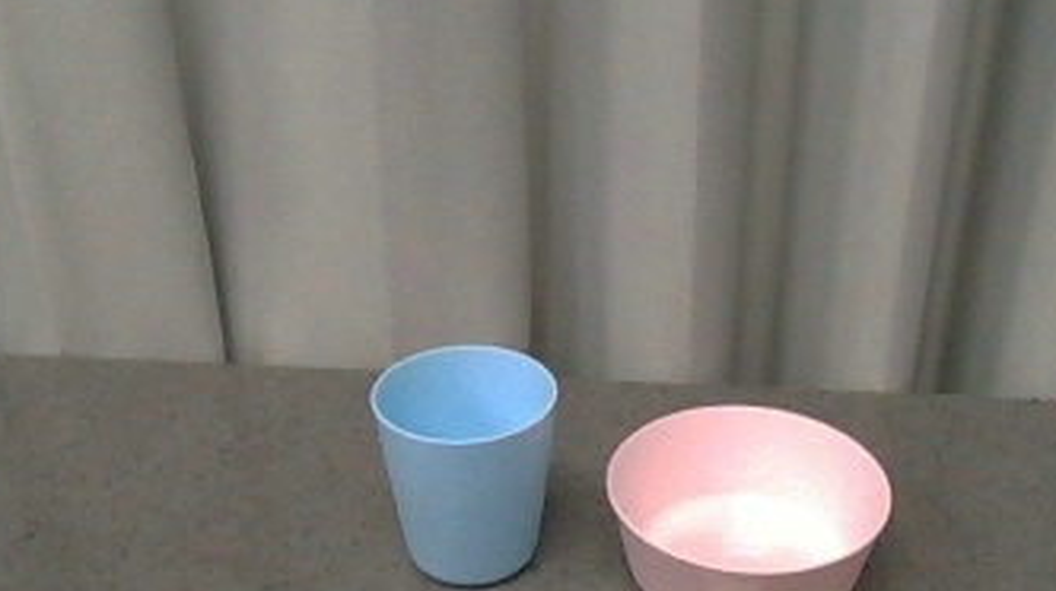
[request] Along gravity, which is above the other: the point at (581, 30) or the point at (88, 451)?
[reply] point at (581, 30)
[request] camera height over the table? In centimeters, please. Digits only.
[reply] 35.7
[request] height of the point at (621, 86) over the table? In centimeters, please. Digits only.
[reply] 16.4
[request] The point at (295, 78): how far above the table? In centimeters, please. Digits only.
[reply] 16.8
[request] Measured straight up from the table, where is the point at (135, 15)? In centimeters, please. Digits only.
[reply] 20.2
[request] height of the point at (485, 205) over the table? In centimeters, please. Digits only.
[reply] 10.0
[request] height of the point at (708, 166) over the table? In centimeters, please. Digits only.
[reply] 12.3
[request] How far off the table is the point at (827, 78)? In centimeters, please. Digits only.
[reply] 16.3
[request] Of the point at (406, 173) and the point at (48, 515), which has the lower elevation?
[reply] point at (48, 515)
